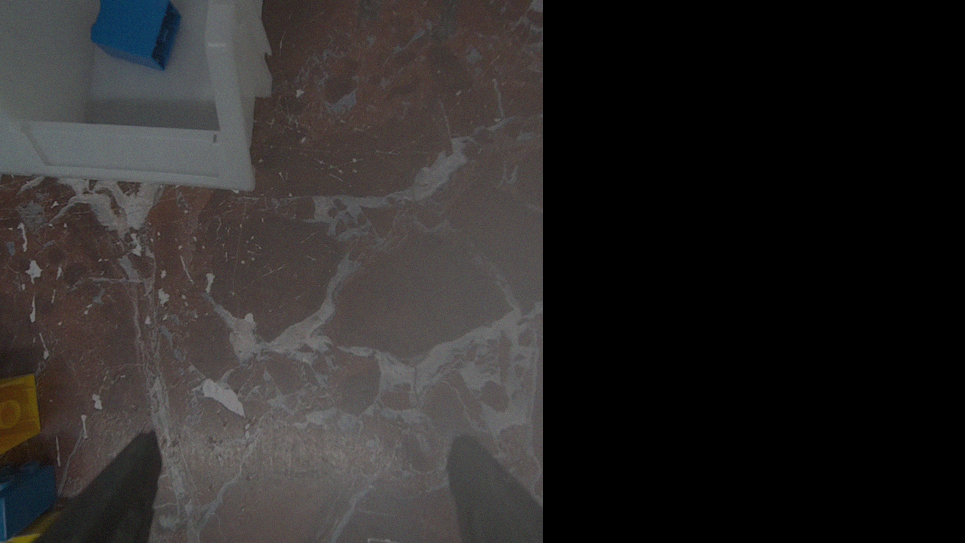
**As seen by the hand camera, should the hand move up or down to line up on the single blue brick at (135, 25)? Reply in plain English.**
Up, toward the single blue brick at (135, 25).

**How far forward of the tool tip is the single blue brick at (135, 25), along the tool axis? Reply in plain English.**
Approximately 16.7cm.

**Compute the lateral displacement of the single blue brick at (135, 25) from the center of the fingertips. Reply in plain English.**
Roughly 8.5cm left for the single blue brick at (135, 25).

